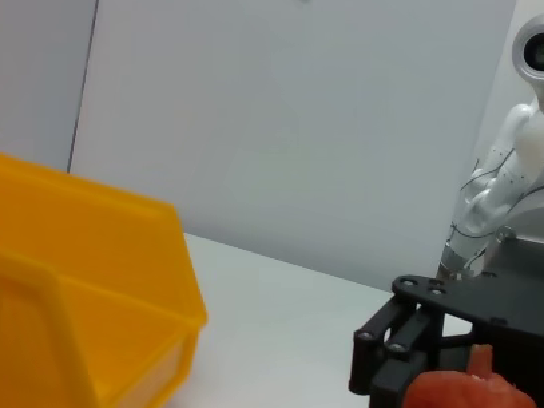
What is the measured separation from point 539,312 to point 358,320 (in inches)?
16.62

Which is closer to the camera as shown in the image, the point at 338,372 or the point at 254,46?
the point at 338,372

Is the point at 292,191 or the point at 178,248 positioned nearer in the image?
the point at 178,248

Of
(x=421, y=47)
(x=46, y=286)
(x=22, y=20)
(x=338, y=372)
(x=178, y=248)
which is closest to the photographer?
(x=46, y=286)

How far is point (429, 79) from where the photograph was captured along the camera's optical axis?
80.6cm

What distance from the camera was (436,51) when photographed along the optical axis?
79.9cm

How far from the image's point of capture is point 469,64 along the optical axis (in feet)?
2.619

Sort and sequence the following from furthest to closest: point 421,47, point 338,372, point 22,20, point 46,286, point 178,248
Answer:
point 421,47
point 22,20
point 338,372
point 178,248
point 46,286

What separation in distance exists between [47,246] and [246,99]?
1.250 feet

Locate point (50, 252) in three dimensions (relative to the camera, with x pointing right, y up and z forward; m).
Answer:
(-0.135, -0.029, 0.495)

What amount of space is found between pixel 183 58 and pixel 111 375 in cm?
42.6

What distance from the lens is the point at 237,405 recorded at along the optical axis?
0.522 meters

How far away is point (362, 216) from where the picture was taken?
0.844 meters

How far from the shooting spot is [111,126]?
86.1 cm

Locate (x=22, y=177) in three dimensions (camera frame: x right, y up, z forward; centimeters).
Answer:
(-15.2, 1.6, 49.3)

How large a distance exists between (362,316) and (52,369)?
40.8 centimetres

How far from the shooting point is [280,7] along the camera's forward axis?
809mm

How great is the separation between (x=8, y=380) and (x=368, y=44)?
21.29 inches

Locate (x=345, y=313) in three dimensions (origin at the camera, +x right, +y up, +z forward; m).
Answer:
(0.064, -0.096, 0.720)

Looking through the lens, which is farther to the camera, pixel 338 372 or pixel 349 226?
pixel 349 226

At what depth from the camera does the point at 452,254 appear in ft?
6.626

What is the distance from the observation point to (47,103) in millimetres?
788

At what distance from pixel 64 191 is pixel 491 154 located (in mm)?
1802
